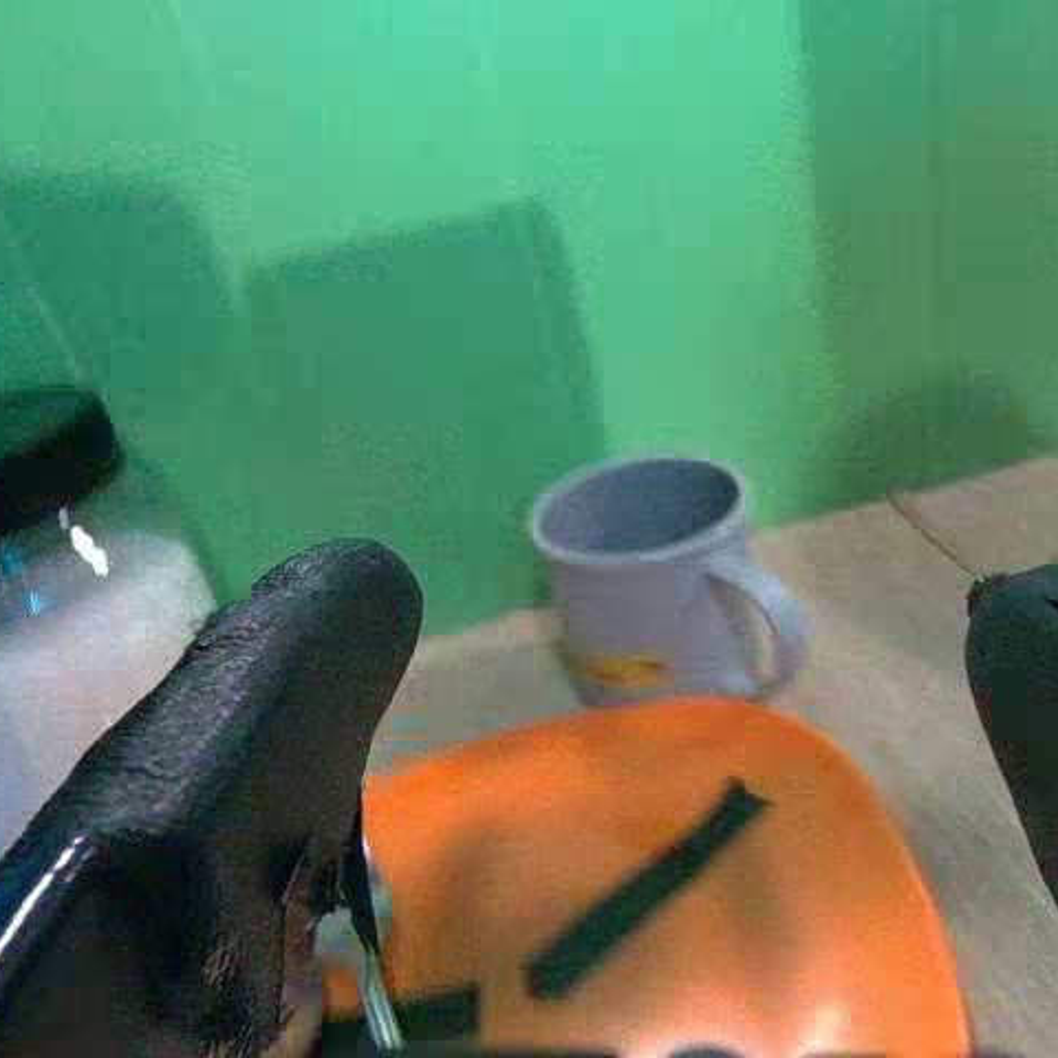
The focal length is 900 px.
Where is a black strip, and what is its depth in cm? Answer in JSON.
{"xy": [642, 889], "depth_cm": 27.4}
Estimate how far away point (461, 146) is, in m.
0.35
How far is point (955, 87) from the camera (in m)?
0.39
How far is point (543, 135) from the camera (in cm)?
35.6
